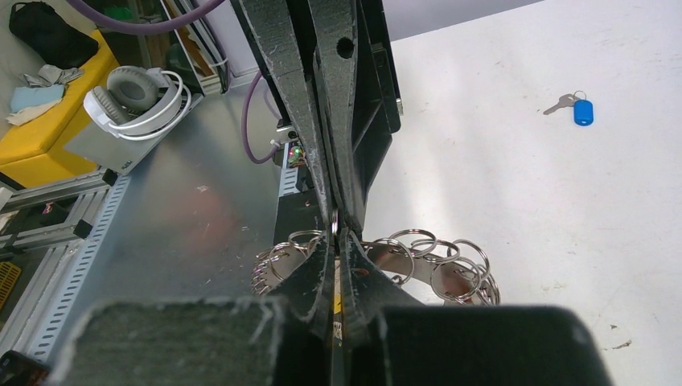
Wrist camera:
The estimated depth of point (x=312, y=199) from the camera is 20.2 in.
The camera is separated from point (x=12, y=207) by 28.6 in.
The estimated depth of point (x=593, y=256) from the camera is 14.0 in.
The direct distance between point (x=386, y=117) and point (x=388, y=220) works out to 10.6 in.
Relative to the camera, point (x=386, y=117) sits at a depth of 7.8 in.
